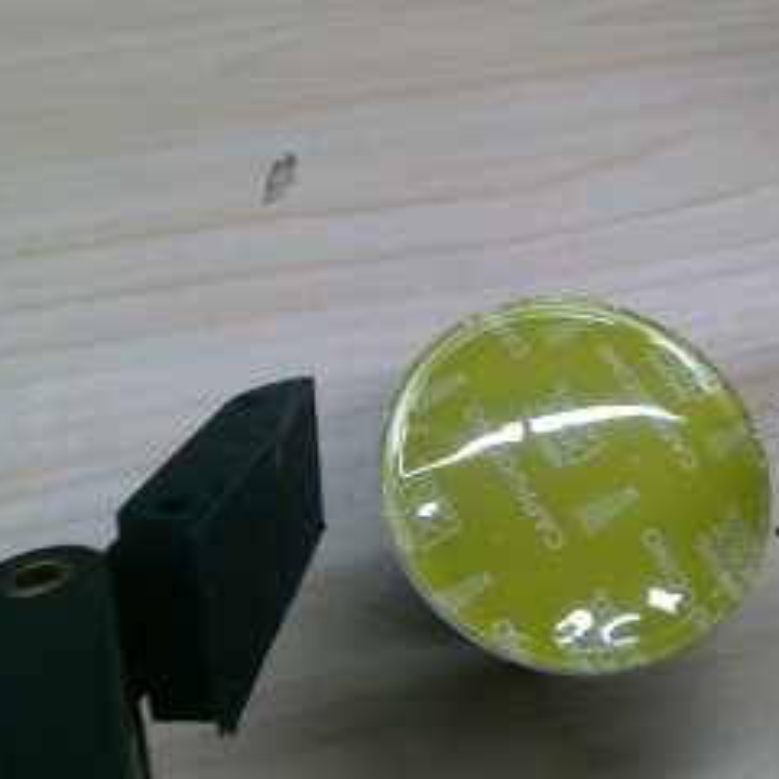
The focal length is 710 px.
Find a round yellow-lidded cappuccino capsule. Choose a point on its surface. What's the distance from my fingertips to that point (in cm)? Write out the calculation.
Where the fingertips would meet: at (556, 436), depth ≈ 11.4 cm
Round yellow-lidded cappuccino capsule: at (576, 472), depth ≈ 9.5 cm
Forward = object depth − fingertip depth = 9.5 − 11.4 = -1.9 cm
Right of the fingertips ≈ 0.1 cm
Down from the fingertips ≈ 0.4 cm
Straight-line distance = √(forward² + right² + down²) = √((-1.9)² + 0.1² + 0.4²) = 1.9 cm
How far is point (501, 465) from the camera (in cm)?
9.4
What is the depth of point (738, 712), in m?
0.116
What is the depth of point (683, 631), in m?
0.088
